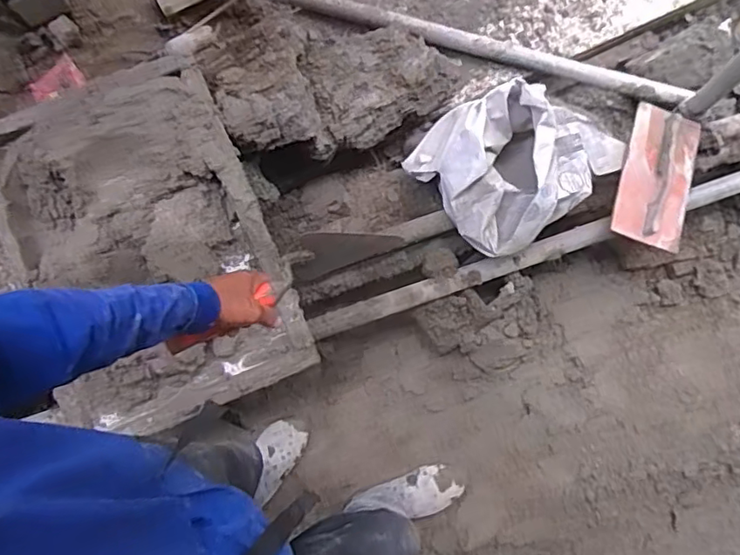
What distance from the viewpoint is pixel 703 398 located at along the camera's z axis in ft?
4.587

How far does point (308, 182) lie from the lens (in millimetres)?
1496

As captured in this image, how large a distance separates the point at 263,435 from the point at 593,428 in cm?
78.4

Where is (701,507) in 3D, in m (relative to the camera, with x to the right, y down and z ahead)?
(0.803, 0.558, 1.387)

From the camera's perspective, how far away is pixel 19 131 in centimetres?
116.5

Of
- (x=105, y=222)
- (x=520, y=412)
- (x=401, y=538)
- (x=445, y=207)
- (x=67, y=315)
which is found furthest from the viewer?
(x=520, y=412)

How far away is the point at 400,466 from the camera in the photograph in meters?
1.339

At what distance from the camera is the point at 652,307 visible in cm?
145.0

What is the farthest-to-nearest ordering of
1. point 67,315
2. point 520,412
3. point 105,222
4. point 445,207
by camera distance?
point 520,412
point 445,207
point 105,222
point 67,315

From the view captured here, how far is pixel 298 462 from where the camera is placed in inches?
52.36

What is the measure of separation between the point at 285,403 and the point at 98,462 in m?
0.994

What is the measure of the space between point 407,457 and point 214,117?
0.882 metres

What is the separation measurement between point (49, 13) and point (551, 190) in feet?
4.677

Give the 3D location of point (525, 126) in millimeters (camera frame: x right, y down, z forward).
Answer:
(356, -344, 1307)

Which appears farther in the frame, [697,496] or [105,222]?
[697,496]

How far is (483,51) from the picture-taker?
4.971 feet

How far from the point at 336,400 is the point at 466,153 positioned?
651mm

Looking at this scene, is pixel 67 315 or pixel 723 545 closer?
pixel 67 315

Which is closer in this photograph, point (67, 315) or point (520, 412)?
point (67, 315)

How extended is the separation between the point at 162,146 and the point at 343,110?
1.418 ft

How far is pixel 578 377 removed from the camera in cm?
139.0

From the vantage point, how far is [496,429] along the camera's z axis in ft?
4.476

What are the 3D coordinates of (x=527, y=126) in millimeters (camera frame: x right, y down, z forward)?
(360, -344, 1307)
